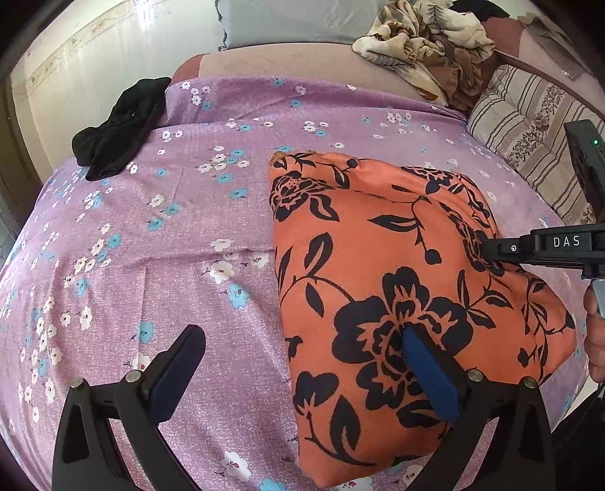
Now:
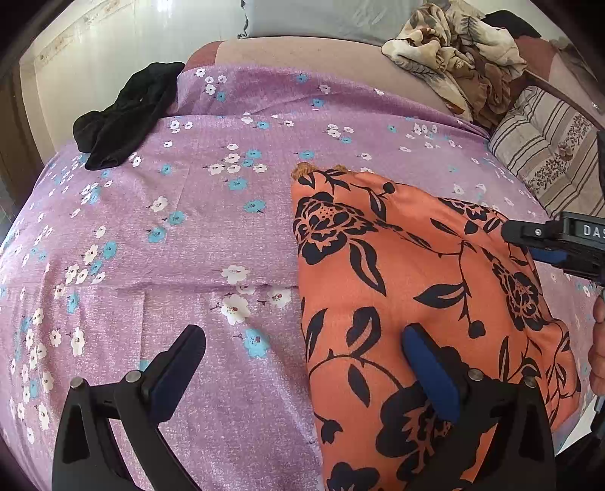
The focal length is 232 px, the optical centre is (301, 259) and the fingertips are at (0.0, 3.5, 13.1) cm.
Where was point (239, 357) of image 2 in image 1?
[224, 309]
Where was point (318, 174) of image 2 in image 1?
[289, 158]
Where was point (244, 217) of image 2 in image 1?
[230, 203]
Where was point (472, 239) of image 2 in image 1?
[431, 196]
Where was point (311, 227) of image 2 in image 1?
[281, 195]
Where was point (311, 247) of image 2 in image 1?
[281, 209]
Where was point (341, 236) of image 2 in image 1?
[304, 195]
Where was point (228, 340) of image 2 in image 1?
[215, 296]
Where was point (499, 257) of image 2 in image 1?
[458, 211]
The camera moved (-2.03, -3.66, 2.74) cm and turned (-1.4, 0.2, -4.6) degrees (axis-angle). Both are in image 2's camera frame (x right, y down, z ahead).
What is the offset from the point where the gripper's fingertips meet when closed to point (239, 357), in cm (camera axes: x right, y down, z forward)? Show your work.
Match in image 1: (224, 309)
Lens distortion: too large to triangulate
Depth ≈ 14.2 cm
Right of the camera ≈ -4.1 cm
Down from the camera ≈ 6.6 cm
Offset = (right, down, depth) − fingertips = (-4.1, 6.6, 14.2) − (0.0, 3.5, 13.1) = (-4.1, 3.1, 1.1) cm
Between the fingers? no
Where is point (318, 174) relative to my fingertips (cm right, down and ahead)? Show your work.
Match in image 1: (289, 158)
Lens distortion: too large to triangulate
Depth ≈ 19.5 cm
Right of the camera ≈ 1.5 cm
Down from the camera ≈ -7.5 cm
Offset = (right, down, depth) − fingertips = (1.5, -7.5, 19.5) − (0.0, 3.5, 13.1) = (1.5, -11.0, 6.4) cm
Between the fingers? no
